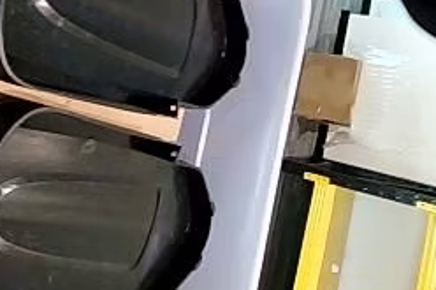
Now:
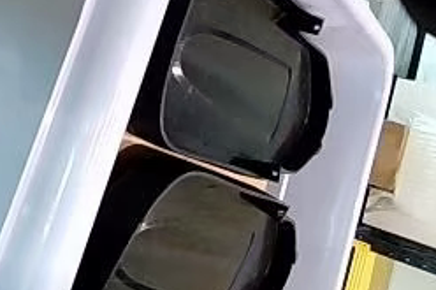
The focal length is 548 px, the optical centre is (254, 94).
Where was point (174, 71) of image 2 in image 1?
[37, 3]
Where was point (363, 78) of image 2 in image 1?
[281, 6]
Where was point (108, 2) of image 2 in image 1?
out of view
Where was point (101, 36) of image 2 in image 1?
out of view
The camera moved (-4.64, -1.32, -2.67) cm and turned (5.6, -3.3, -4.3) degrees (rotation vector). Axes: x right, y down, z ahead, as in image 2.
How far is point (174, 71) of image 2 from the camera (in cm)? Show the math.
Same point in image 1: (37, 3)
Lens distortion: small
Corrected for the turn = (37, 3) rotated by (-5.6, 3.3, 4.3) degrees = (80, 44)
Disparity in x = 80 - 174 = -94 px
Pixels from centre = 80 - 254 = -174 px
Depth = (focal length × move right - pixels from centre × move ahead) / disparity = (548 × (-4.64) - (-174) × (-2.67)) / (-94) = (-2542.72 - 464.58) / (-94) = -3007.3 / (-94) = 32.0 cm
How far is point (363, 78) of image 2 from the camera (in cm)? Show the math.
Same point in image 1: (281, 6)
Lens distortion: small
Corrected for the turn = (281, 6) rotated by (-5.6, 3.3, 4.3) degrees = (317, 63)
Disparity in x = 317 - 363 = -46 px
Pixels from centre = 317 - 254 = 63 px
Depth = (focal length × move right - pixels from centre × move ahead) / disparity = (548 × (-4.64) - 63 × (-2.67)) / (-46) = (-2542.72 - (-168.21)) / (-46) = -2374.51 / (-46) = 51.6 cm
